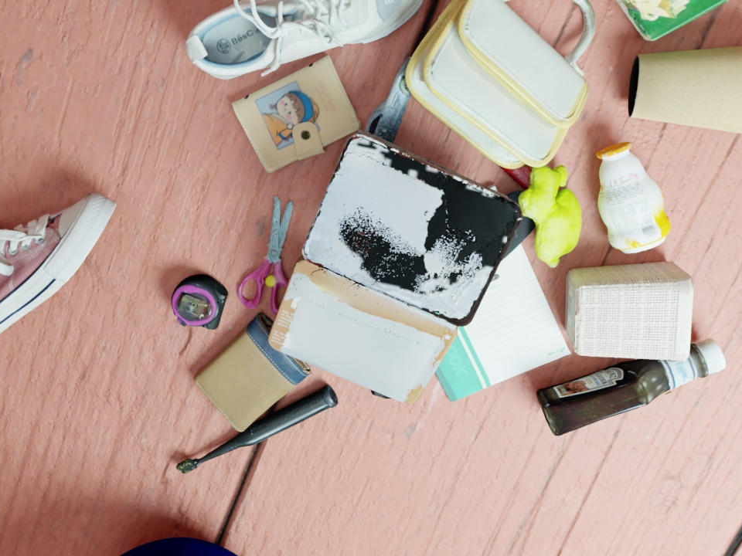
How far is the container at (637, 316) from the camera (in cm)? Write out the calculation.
Opposite edges: (565, 310), (693, 310)
True span parallel to the image plane: about 13.3 cm
Span in the image = 693 - 565 = 128 px
Focal length: about 710 px
Distance = focal length * true span / span in the image = 710 * 13.3 / 128 = 73.8 cm
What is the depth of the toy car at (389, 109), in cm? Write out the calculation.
Opposite edges: (408, 58), (378, 137)
True span parallel to the image plane: about 8.6 cm
Span in the image = sqrt((408 - 378)^2 + (137 - 58)^2) = 85 px
Distance = focal length * true span / span in the image = 710 * 8.6 / 85 = 71.8 cm
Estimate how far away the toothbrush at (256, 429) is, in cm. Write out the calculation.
Opposite edges: (179, 471), (335, 392)
True span parallel to the image plane: about 20.5 cm
Span in the image = sqrt((335 - 179)^2 + (471 - 392)^2) = 175 px
Distance = focal length * true span / span in the image = 710 * 20.5 / 175 = 83.2 cm
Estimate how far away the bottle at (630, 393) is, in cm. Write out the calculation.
Opposite edges: (543, 414), (723, 355)
True span parallel to the image plane: about 20.4 cm
Span in the image = sqrt((723 - 543)^2 + (414 - 355)^2) = 189 px
Distance = focal length * true span / span in the image = 710 * 20.4 / 189 = 76.6 cm
